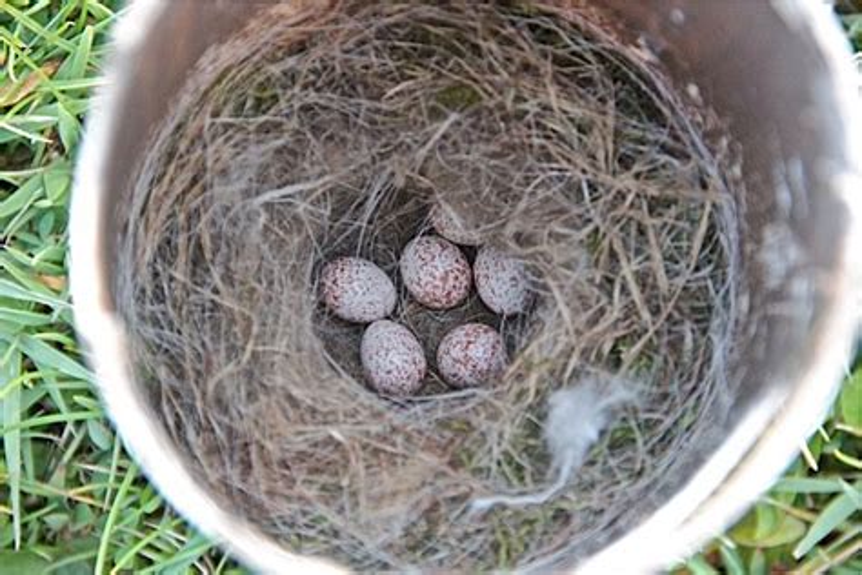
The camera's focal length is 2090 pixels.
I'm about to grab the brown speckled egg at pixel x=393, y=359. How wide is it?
0.5 in.
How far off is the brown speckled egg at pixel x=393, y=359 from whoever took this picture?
16.6 in.
